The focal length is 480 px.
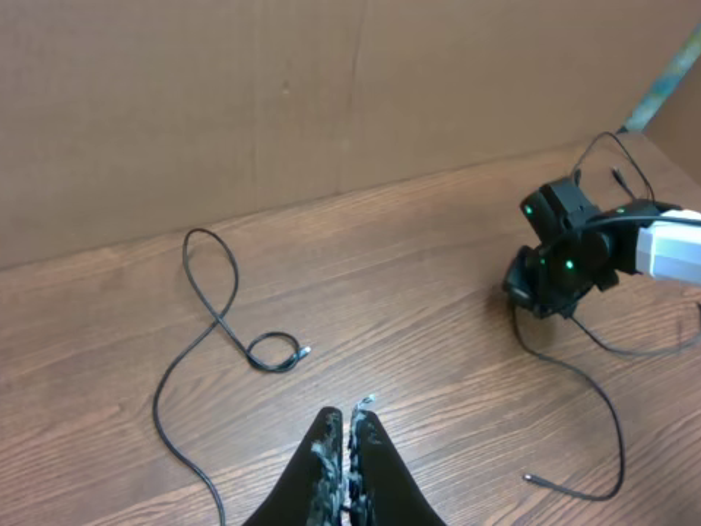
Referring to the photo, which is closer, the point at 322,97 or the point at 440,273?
the point at 322,97

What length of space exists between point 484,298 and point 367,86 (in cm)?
36.8

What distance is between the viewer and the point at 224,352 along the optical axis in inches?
25.46

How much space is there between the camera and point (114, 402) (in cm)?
59.1

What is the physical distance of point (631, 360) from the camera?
2.335 feet

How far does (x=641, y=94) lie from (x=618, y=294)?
46.3cm

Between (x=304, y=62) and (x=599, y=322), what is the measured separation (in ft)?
1.938

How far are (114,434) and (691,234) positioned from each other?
0.655 meters

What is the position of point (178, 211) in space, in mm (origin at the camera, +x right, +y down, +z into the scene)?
(-263, -79, 728)

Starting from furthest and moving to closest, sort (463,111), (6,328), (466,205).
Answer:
1. (466,205)
2. (463,111)
3. (6,328)

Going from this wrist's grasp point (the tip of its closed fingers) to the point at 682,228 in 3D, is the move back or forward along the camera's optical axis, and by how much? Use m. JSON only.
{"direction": "forward", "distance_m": 0.343}

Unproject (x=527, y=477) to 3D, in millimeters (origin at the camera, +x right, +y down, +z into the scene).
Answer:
(224, 270, 594)

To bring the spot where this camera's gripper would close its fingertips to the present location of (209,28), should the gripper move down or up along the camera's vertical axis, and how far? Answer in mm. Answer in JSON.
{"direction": "up", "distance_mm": 299}

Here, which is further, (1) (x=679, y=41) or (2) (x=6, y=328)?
(1) (x=679, y=41)

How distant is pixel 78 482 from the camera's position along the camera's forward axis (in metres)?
0.535

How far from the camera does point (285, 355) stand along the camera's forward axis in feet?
2.145

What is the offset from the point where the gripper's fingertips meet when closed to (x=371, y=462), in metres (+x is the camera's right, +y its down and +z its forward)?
(0.003, -0.004, -0.025)

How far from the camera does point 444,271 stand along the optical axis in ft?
2.529

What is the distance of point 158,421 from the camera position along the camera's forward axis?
583 millimetres

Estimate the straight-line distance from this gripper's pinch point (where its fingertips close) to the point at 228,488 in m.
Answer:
0.527

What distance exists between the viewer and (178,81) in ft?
1.865

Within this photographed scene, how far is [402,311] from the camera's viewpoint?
717 mm

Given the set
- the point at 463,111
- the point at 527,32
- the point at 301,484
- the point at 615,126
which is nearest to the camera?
the point at 301,484

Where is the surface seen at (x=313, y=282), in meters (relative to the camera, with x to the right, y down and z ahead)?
(-0.057, 0.030, 0.729)

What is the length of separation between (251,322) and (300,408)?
14.4 centimetres

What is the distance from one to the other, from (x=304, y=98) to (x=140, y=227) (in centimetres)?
31.6
